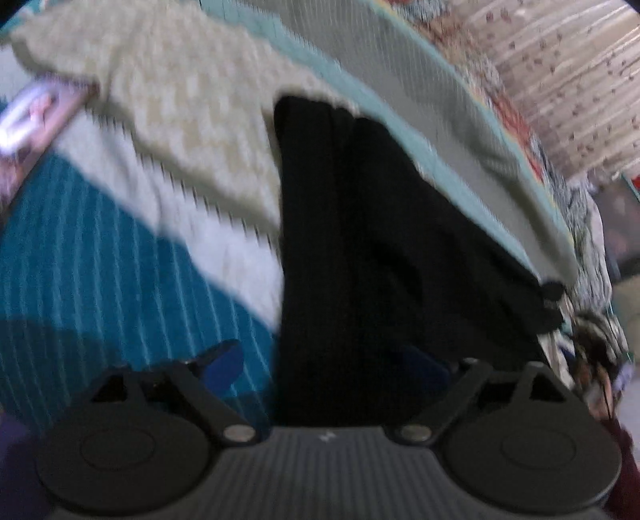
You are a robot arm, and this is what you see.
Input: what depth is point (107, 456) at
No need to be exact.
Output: 4 centimeters
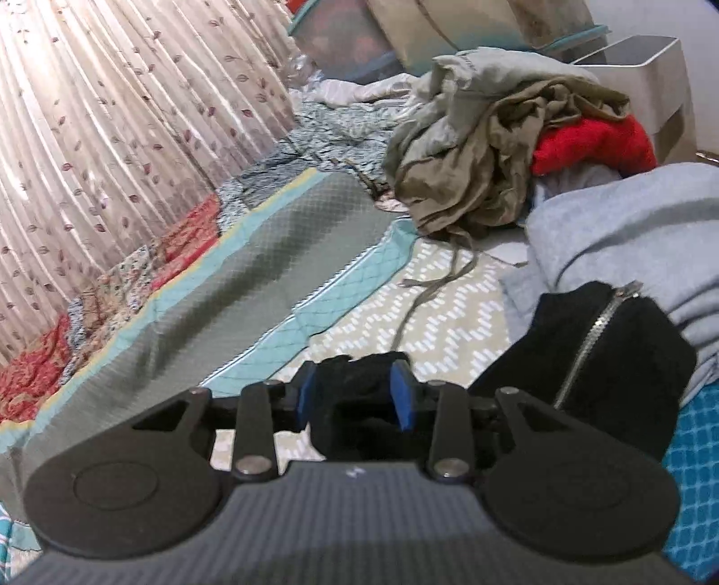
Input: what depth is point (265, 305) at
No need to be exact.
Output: 53 centimeters
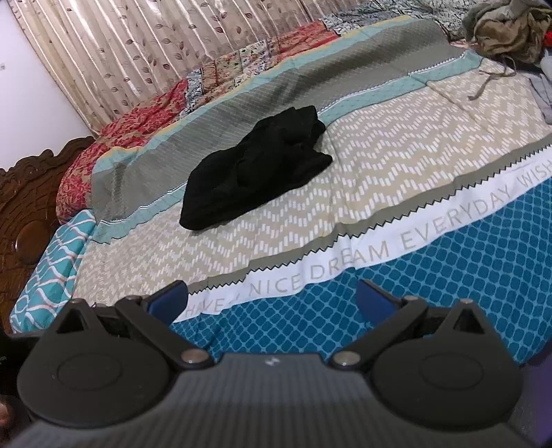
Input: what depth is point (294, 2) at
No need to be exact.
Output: 93 centimeters
